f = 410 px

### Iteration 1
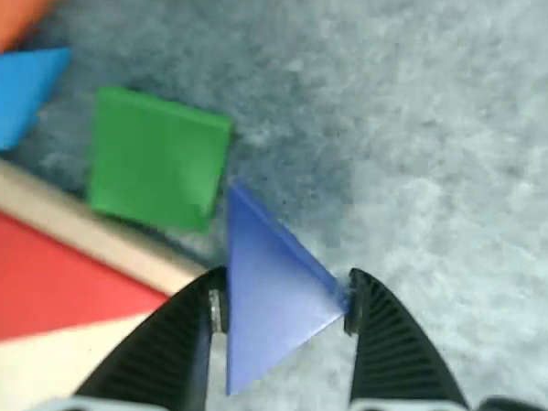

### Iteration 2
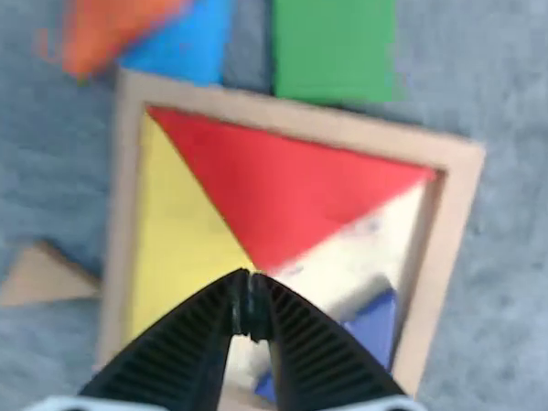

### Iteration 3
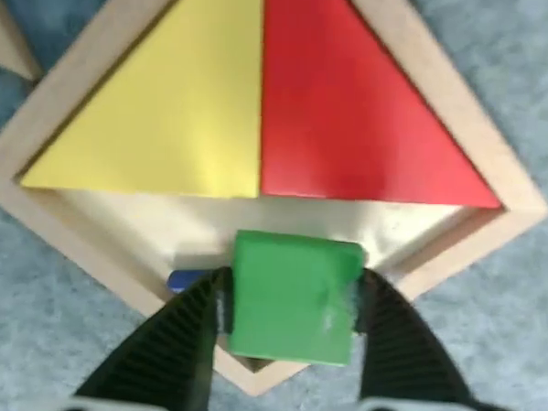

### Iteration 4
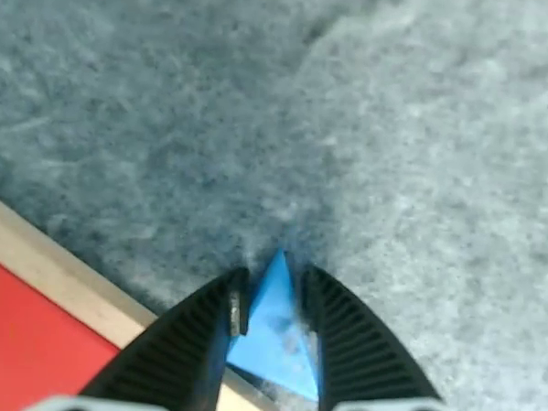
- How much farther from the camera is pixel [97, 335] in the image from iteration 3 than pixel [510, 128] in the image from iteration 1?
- 3.9 centimeters
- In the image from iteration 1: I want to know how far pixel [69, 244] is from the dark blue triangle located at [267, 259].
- 6.0 centimeters
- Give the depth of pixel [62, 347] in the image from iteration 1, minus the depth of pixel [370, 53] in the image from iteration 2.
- 2.1 centimeters
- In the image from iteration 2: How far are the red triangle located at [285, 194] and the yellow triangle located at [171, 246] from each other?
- 4.7 centimeters
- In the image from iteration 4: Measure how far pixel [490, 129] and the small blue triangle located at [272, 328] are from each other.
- 8.0 centimeters
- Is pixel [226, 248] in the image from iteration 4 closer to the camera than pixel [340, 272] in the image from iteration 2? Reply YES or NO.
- YES
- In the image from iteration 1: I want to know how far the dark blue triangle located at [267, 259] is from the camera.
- 11.4 centimeters
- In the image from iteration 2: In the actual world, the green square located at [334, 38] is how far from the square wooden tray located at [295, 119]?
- 2.7 centimeters
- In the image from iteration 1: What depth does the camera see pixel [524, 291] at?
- 13.9 centimeters
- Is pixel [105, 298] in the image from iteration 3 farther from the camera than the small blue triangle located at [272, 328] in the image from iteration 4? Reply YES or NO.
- YES
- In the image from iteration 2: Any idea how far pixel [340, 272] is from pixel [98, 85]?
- 11.1 centimeters
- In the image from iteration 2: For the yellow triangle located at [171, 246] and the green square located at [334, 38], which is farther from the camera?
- the yellow triangle
